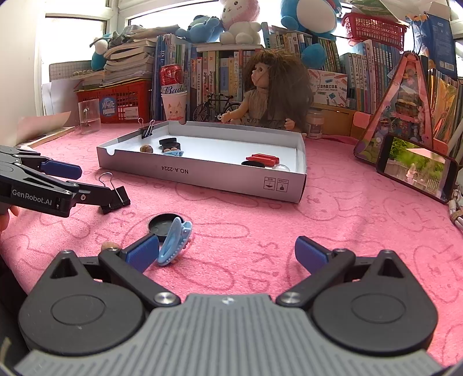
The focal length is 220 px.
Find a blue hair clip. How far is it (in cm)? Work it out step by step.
Location: (179, 232)
Edges: (165, 239), (182, 247)
Size in the image = √((182 - 165)² + (247 - 239)²) = 19 px
True size ≈ 1.3 cm
Distance = focal length · true size / size in the image = 220 · 1.3 / 19 = 15.1 cm
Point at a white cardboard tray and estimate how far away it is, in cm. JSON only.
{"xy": [216, 149], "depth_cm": 38.7}
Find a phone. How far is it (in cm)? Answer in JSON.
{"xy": [396, 161], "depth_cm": 30.2}
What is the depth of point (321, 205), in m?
0.231
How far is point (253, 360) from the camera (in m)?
0.034
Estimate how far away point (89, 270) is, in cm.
7.4
